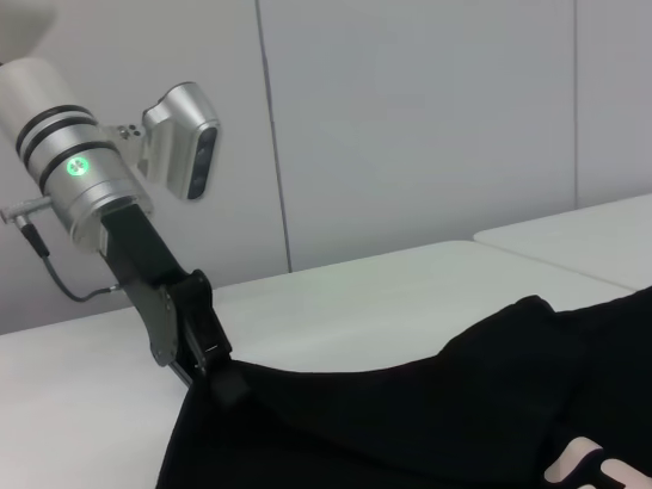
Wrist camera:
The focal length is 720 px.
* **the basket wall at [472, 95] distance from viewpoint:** Not in the image
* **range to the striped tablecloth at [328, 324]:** Striped tablecloth not visible
